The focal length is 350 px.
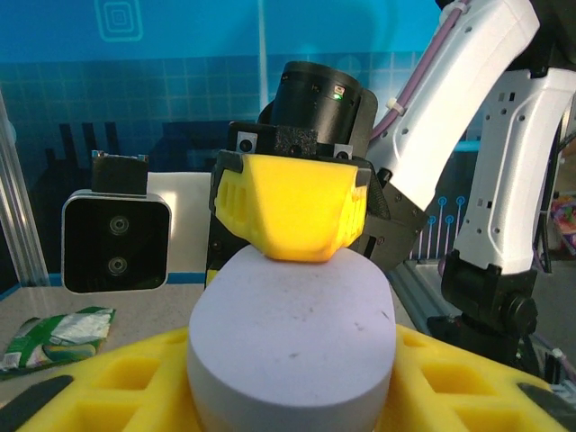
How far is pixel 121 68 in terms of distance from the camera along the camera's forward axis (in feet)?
2.042

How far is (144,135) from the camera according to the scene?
658 millimetres

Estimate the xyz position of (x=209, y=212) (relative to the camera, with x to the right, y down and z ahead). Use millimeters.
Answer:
(-40, -1, 179)

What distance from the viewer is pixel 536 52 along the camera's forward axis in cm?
30.7

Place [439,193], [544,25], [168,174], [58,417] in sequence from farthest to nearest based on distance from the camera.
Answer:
[439,193]
[544,25]
[168,174]
[58,417]

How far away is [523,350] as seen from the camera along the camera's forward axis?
17.83 inches

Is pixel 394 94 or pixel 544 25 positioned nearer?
pixel 544 25

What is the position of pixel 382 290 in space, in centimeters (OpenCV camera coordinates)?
(2.1, 1.7, 7.9)

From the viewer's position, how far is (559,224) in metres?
0.674

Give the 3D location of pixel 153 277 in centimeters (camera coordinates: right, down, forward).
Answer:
(-6.0, 2.8, 15.6)

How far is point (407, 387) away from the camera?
0.200 ft

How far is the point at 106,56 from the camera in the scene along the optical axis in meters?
0.616

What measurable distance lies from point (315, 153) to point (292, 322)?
0.347ft

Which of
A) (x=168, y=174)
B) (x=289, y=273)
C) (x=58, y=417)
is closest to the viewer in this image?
(x=58, y=417)

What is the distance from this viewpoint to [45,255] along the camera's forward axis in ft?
2.393

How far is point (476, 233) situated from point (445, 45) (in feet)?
0.651

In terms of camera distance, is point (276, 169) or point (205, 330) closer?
point (205, 330)

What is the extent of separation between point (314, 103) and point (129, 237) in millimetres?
134

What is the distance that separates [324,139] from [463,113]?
0.443 feet

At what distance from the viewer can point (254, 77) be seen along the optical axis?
63.1 cm

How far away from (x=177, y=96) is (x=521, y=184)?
1.824 feet

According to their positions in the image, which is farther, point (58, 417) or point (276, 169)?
point (276, 169)

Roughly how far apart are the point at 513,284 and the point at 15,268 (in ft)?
2.796
